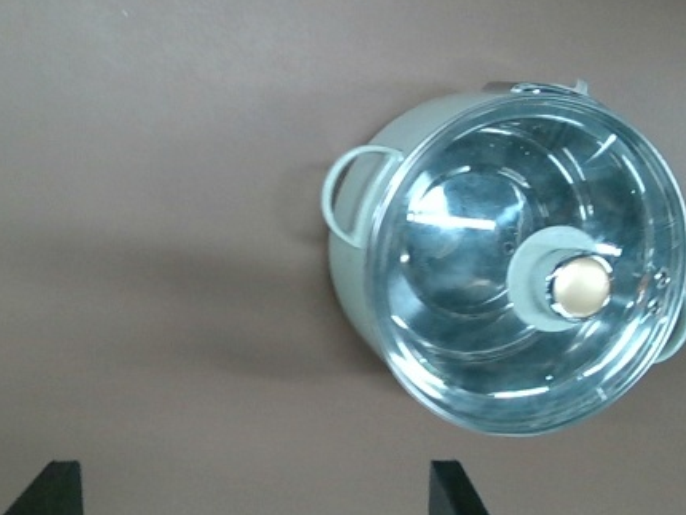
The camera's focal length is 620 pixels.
- Any idea how wide the lid is in inches? Return JSON.
- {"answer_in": 9.7}
- What is the direct line distance between the grey loop handle seen at <351, 236> and the lid seen at <525, 267> in inches? Return JSON.
- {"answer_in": 4.6}
- What depth does the camera see the lid at in inches? Return JSON.
- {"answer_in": 15.5}
